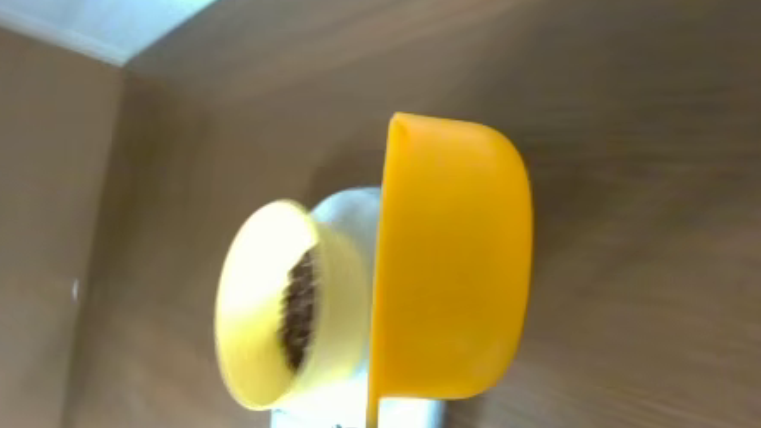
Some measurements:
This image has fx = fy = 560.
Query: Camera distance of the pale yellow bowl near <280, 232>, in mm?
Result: 358
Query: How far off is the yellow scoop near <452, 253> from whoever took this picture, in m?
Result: 0.106
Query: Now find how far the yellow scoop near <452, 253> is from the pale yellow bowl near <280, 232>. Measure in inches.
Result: 10.4
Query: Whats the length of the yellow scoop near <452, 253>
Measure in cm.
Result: 5.8
